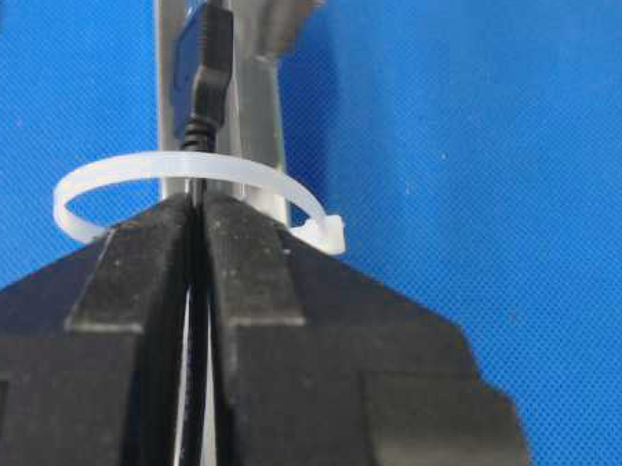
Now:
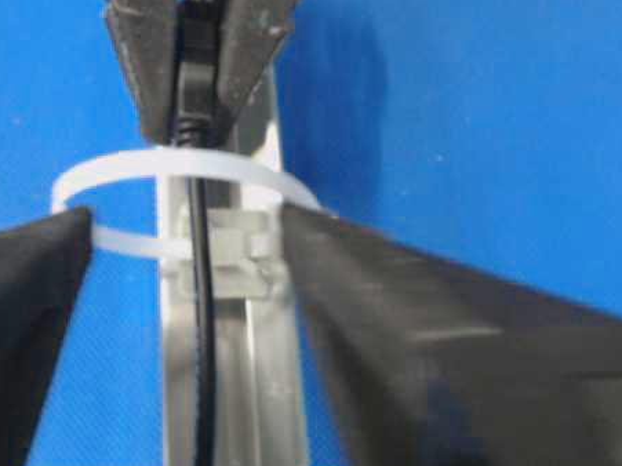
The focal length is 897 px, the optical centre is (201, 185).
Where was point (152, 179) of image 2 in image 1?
[156, 180]
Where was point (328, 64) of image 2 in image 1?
[330, 63]
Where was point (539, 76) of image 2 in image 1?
[541, 75]
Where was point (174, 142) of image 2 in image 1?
[180, 144]
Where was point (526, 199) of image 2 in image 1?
[527, 198]
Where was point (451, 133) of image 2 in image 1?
[453, 132]
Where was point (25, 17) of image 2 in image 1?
[26, 17]
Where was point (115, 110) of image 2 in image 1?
[117, 111]
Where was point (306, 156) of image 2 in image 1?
[309, 156]
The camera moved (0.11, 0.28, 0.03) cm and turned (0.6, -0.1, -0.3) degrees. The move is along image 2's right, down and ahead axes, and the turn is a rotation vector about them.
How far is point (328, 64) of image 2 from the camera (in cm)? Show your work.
In image 1: (330, 63)
Lens distortion: small
Without the rotation = (330, 63) rotated by (-0.6, 0.1, 0.3) degrees = (332, 73)
Shift in y = 73 - 64 = 9 px, too small to triangulate
Estimated depth ≈ 25.0 cm
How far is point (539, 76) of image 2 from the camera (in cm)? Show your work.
In image 1: (541, 75)
Lens distortion: small
Without the rotation = (541, 75) rotated by (-0.6, 0.1, 0.3) degrees = (543, 86)
Shift in y = 86 - 76 = 10 px
Pixels from centre = 86 - 185 = -99 px
Depth = (focal length * move down - pixels from centre * move ahead) / shift = (897 * 0.28 - (-99) * 0.03) / 10 = (251.16 - (-2.97)) / 10 = 254.13 / 10 = 25.4 cm
